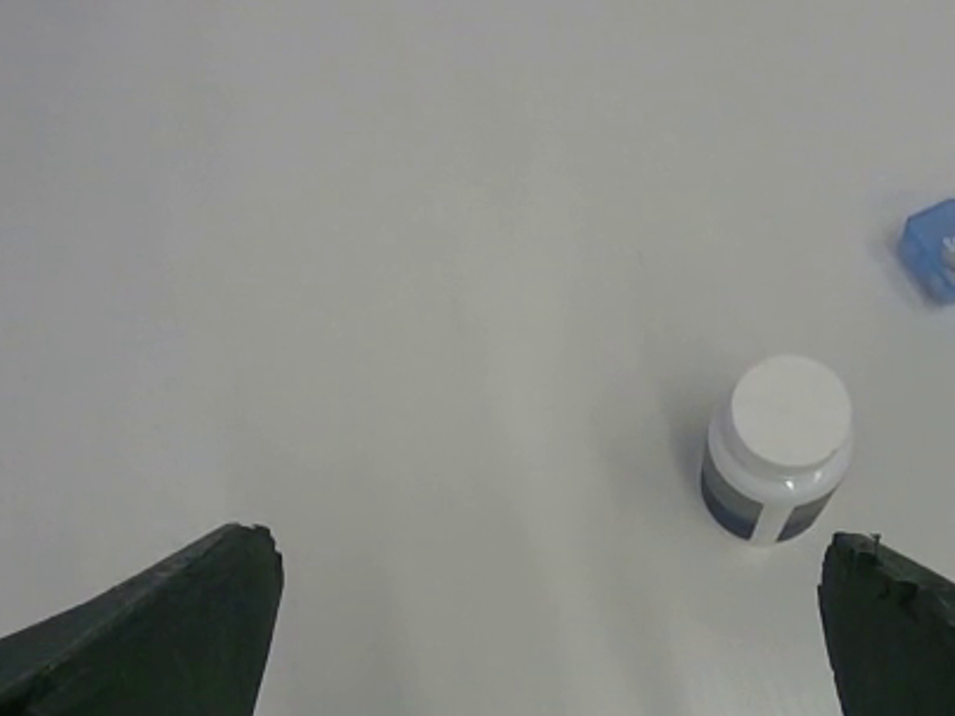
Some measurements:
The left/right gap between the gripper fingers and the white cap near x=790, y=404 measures 7.5 cm to the right.
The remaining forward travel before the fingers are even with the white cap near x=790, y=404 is 11.6 cm.
